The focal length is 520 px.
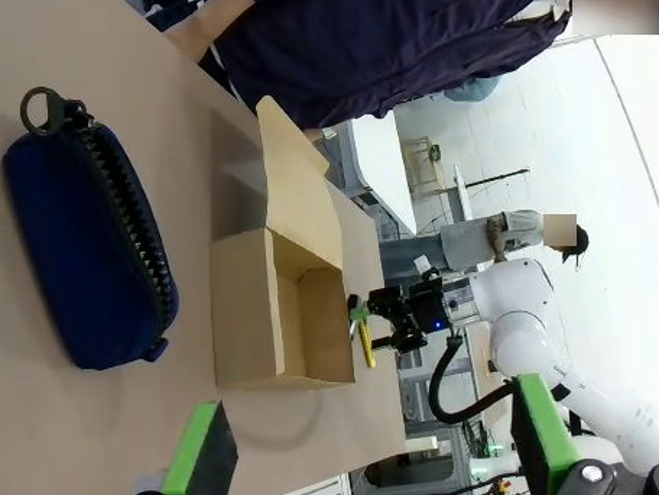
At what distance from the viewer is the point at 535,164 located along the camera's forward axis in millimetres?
4389

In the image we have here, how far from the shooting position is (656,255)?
367.0 centimetres

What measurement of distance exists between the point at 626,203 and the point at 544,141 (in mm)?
955

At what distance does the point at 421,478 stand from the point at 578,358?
195.9 centimetres

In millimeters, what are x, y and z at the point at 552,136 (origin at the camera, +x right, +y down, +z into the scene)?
(2011, -1008, 4372)

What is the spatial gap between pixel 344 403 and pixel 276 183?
0.455 metres

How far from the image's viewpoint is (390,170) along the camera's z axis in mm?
1686

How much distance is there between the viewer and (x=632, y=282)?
373.1cm

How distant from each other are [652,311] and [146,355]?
4184 millimetres

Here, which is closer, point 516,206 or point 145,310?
point 145,310

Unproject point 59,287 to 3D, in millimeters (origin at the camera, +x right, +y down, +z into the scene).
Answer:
(-226, 33, 398)

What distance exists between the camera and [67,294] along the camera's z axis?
0.399m

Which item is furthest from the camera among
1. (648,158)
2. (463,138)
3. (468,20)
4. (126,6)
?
(463,138)

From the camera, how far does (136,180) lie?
41.0 cm

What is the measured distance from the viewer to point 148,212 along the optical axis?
41.4 centimetres

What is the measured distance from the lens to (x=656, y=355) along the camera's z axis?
3471mm

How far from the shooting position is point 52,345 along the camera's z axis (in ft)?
1.316

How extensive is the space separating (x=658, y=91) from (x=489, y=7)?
4315 millimetres

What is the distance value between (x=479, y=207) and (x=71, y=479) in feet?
14.593

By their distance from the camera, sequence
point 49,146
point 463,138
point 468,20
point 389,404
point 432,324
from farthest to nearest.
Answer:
point 463,138 → point 389,404 → point 432,324 → point 468,20 → point 49,146

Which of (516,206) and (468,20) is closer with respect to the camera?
(468,20)

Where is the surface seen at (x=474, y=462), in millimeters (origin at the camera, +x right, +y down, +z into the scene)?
(720, 1084, 2414)

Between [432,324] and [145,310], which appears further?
[432,324]
